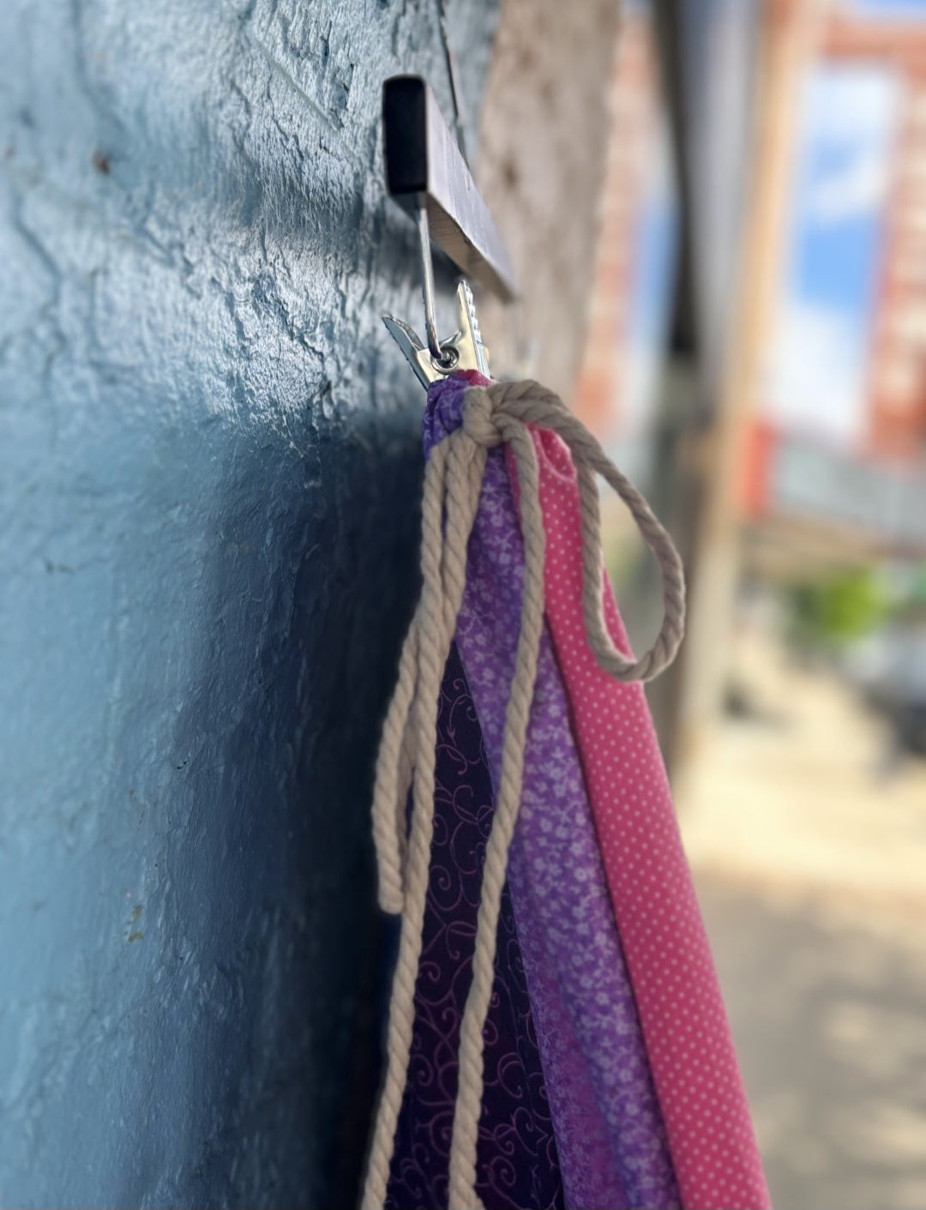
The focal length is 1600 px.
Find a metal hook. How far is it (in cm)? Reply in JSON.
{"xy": [428, 291], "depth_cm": 44.3}
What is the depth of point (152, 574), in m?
0.369
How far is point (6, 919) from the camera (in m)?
0.336
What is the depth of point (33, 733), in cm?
33.8
